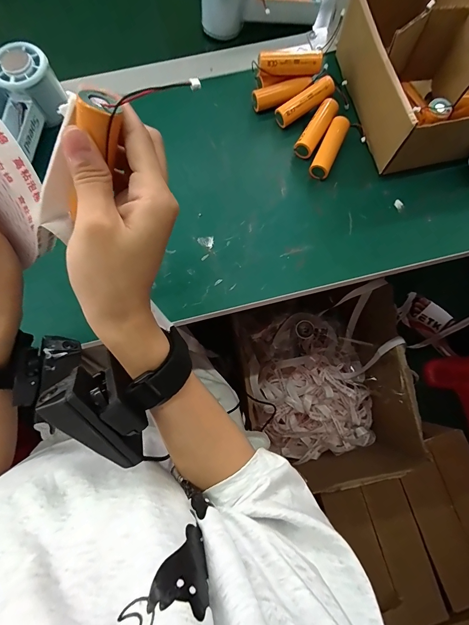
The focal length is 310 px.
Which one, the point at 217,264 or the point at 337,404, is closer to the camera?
the point at 217,264

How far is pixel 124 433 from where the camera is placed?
0.628 feet

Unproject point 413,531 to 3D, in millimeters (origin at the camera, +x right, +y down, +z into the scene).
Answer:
(426, 522, 729)

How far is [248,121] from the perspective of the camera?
1.244 ft

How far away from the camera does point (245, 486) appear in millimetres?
238

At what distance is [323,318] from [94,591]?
740 mm

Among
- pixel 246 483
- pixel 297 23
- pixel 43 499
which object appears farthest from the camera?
pixel 297 23

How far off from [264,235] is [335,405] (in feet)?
2.07

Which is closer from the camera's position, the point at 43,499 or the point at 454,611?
the point at 43,499

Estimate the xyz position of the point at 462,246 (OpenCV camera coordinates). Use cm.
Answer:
(25.0, -7.3, 33.7)

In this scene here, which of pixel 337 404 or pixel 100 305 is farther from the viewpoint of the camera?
pixel 337 404

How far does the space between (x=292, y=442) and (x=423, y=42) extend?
829 millimetres

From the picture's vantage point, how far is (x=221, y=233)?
344 millimetres

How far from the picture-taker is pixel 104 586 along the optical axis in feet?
0.52

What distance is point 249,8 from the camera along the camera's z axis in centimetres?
38.1

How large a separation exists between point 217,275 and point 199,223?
67 millimetres

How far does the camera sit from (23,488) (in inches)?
8.27

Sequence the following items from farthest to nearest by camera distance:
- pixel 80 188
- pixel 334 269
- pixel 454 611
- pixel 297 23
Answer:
pixel 454 611 → pixel 297 23 → pixel 334 269 → pixel 80 188

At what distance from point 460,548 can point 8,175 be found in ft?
3.73

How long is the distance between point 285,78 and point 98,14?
0.58m

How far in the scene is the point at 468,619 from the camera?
730 millimetres

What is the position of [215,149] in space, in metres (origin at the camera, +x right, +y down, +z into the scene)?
(-0.022, -0.197, 0.370)

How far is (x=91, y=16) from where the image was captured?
65.1 centimetres
